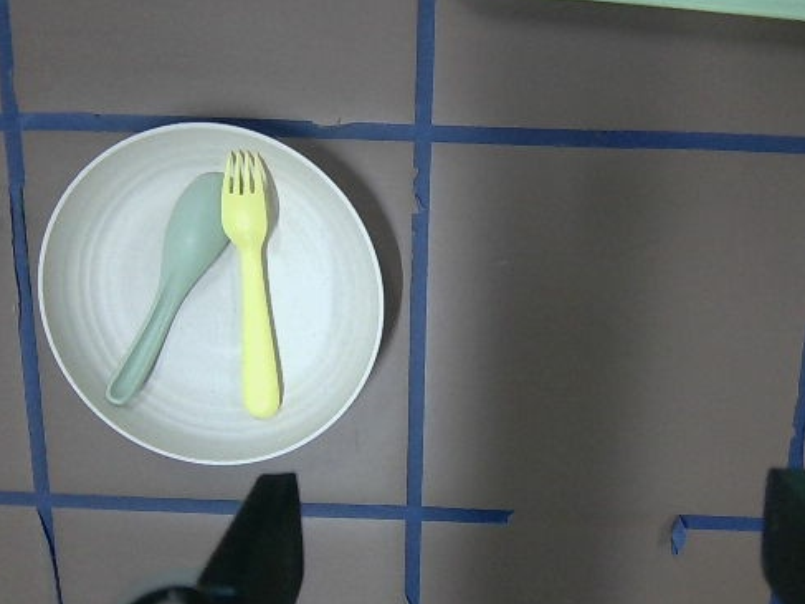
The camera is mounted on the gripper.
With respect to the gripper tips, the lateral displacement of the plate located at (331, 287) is 10.5cm to the left.
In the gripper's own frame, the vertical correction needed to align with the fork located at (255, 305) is 2.6cm down.
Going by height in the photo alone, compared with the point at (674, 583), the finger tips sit higher.
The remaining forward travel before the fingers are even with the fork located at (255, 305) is 29.5cm.
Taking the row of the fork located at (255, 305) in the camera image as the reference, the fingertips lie below it.
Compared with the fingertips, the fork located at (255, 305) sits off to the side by 14.8cm to the left.
